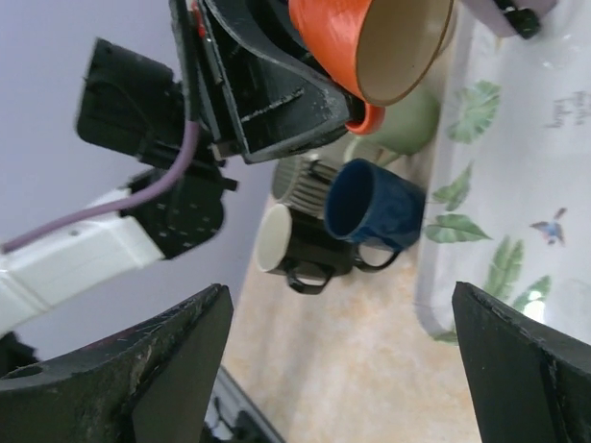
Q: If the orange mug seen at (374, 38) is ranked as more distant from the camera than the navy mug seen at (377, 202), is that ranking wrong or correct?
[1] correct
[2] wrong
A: [2] wrong
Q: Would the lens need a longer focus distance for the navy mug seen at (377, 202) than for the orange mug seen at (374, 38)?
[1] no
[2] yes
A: [2] yes
